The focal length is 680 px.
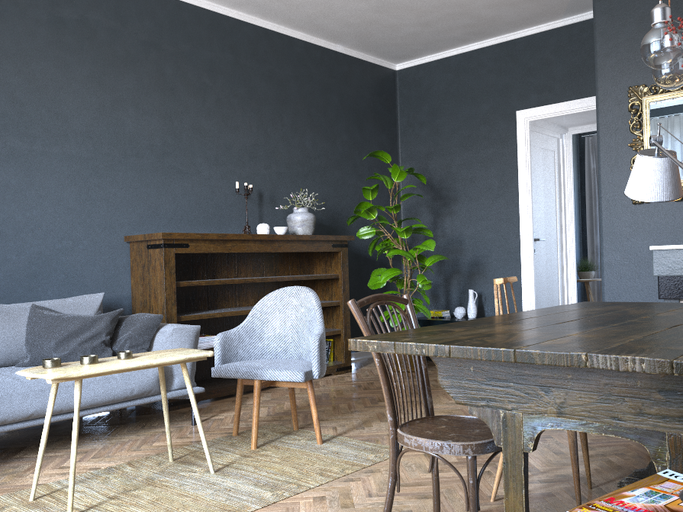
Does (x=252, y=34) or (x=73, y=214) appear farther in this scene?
(x=252, y=34)

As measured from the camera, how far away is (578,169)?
420 inches

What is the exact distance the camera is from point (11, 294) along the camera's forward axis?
411 cm

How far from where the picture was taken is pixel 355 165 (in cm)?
659

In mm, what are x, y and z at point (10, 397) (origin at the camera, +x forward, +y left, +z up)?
(3180, 1558, -668)

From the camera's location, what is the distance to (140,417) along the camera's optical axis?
428 cm

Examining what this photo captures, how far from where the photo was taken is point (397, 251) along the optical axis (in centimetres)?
564

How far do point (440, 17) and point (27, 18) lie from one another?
10.6 feet

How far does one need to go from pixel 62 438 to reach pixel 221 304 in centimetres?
171

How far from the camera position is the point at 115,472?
3.09 metres

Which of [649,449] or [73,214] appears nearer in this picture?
[649,449]

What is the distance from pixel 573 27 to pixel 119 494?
518cm

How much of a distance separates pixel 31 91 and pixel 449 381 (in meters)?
3.58

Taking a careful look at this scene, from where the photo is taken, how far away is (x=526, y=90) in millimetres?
6175

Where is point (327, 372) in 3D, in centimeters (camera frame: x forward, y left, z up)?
(556, 12, -96)

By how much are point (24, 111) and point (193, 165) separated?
1.27 meters

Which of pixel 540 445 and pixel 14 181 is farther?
pixel 14 181

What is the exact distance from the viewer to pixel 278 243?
5.20m

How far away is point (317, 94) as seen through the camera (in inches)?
244

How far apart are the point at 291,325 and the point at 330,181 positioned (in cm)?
275

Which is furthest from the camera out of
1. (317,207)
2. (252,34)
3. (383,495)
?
(317,207)

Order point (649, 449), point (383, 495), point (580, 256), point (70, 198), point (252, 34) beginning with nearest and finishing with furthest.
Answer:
point (649, 449), point (383, 495), point (70, 198), point (252, 34), point (580, 256)

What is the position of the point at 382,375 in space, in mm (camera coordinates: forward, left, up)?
(2131, -130, -379)
